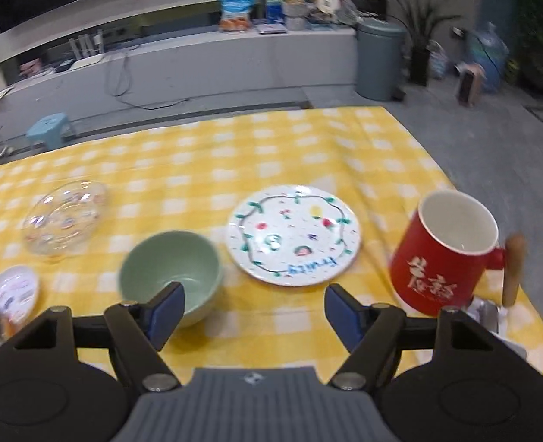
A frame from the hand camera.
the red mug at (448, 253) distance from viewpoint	9 inches
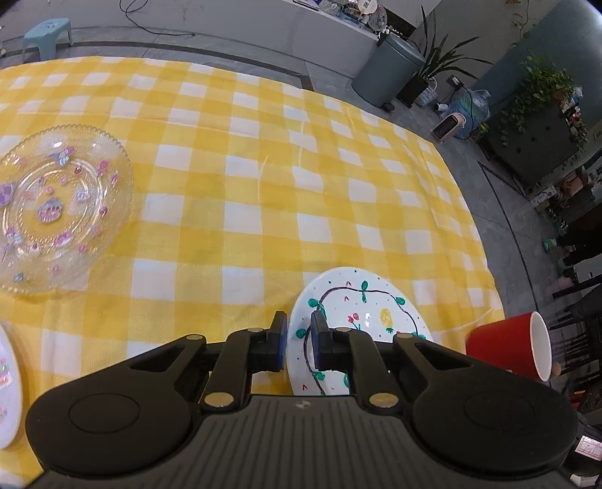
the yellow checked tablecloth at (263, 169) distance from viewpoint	10 inches
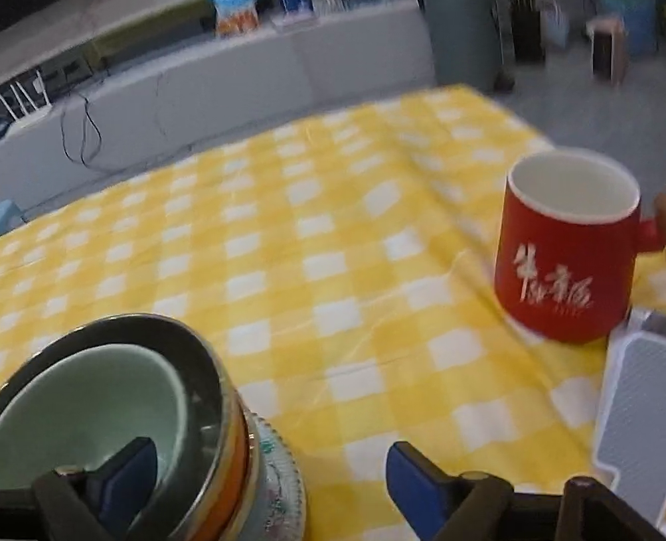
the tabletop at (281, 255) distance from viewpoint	16 inches
